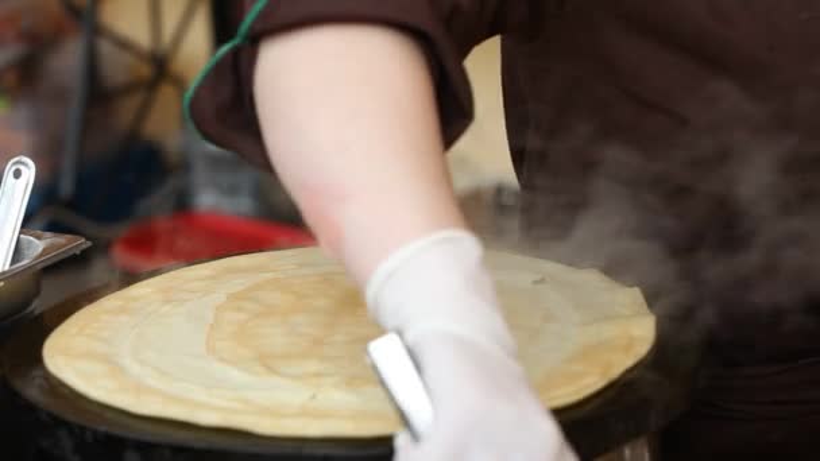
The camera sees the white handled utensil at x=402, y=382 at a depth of 0.774 m.
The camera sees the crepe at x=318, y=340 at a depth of 0.956 m.
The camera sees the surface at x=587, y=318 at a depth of 0.985 m.
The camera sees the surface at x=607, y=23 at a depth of 0.960 m.
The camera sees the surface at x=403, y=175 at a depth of 0.796 m.
